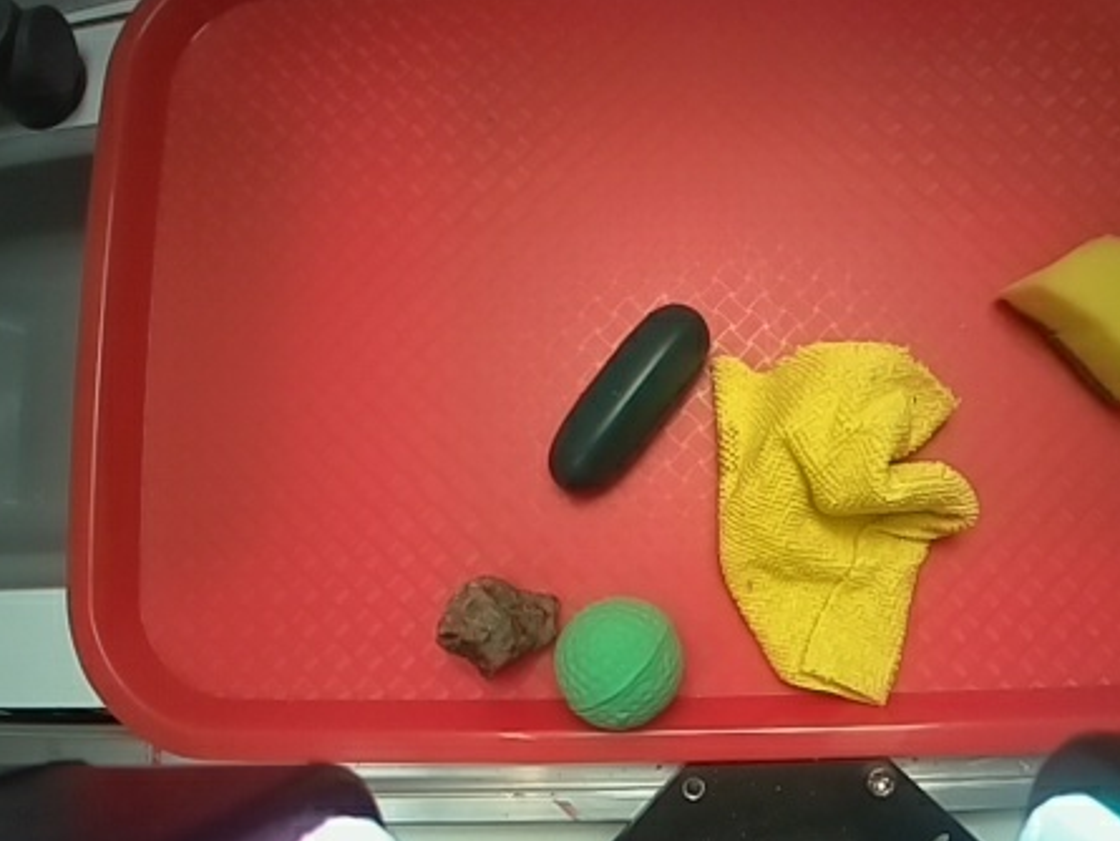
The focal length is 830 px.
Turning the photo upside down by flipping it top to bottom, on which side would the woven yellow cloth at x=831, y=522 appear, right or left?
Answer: right
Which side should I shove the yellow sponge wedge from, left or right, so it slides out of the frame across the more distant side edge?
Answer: right
